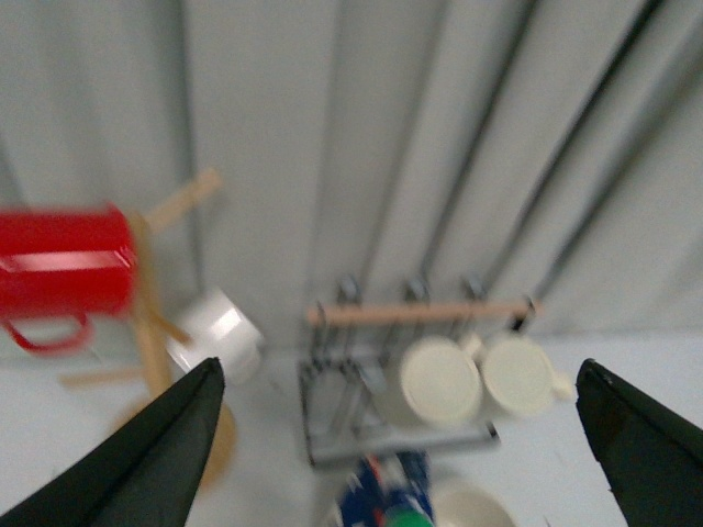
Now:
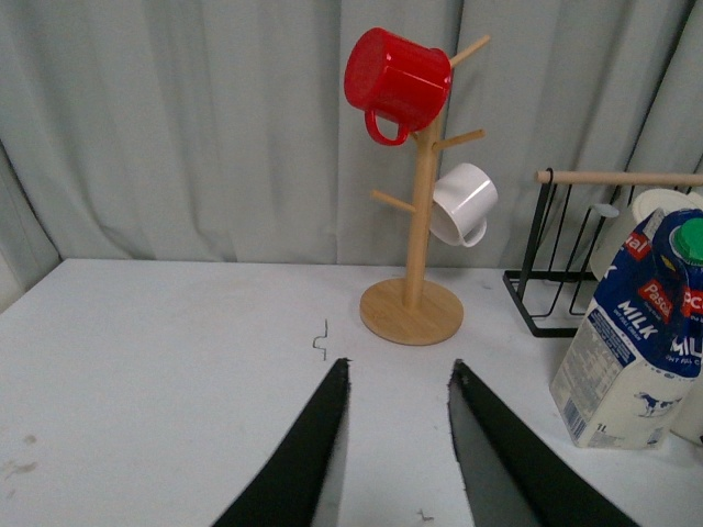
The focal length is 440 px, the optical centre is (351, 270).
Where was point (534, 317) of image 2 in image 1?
[314, 439]
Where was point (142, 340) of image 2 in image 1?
out of view
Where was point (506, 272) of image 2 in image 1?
[300, 363]
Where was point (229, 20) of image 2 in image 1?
out of view
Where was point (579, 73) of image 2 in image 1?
[363, 183]
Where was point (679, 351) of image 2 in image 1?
out of view
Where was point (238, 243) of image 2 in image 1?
out of view
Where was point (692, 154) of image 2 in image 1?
[489, 262]
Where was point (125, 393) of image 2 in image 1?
out of view
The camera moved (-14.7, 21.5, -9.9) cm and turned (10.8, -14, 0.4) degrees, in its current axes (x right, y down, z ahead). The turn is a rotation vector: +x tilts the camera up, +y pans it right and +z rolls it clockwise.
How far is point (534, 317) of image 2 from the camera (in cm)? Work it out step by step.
Match in image 1: (314, 439)
Lens distortion: small
With the camera's turn undone = (314, 439) rotated by (-10.8, 14, -0.4) degrees = (426, 546)
Disparity in y = 546 - 317 = 229 px
Pixels from centre = 546 - 270 = 276 px
Depth = (focal length * move down - pixels from centre * move ahead) / disparity = (440 * 21.5 - 276 * (-9.9)) / 229 = (9460 - (-2732.4)) / 229 = 12192.4 / 229 = 53.2 cm
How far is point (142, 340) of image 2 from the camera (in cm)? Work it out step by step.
Match in image 1: out of view, so can't triangulate
Estimated depth ≈ 49.5 cm
